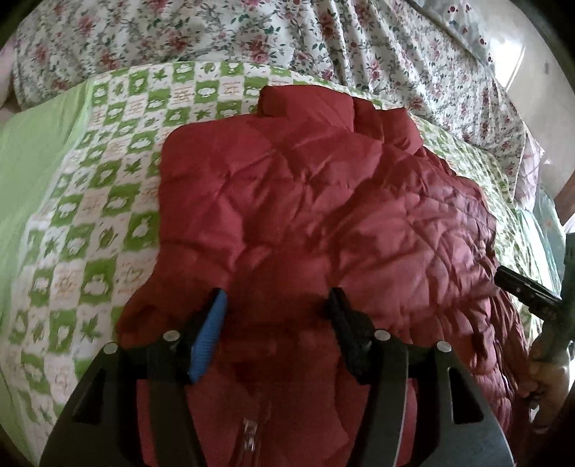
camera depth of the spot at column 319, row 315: 11 centimetres.
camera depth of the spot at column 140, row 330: 10 centimetres.
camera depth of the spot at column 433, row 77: 33 centimetres.
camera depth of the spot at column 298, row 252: 13 centimetres.
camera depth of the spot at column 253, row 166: 15 centimetres.
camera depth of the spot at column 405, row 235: 14 centimetres.
